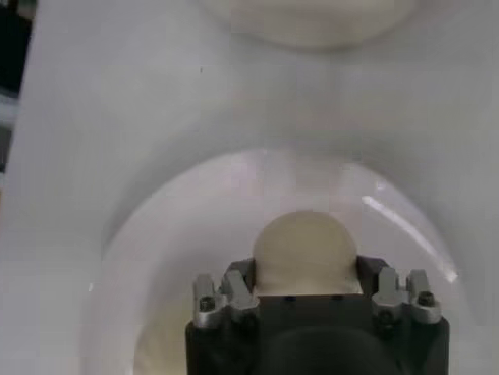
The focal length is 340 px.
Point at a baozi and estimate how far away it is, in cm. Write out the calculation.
Location: (306, 251)
Edges: (253, 254), (356, 251)
Span in the image = √((356 − 253)² + (254 − 251)²) = 103 px
Actual span ≈ 7.2 cm
Depth = focal length × actual span / span in the image = 340 × 7.2 / 103 = 23.8 cm
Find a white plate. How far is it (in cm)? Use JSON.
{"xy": [175, 246], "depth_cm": 31.9}
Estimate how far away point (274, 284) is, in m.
0.223
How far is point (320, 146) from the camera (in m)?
0.353
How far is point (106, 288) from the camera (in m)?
0.301
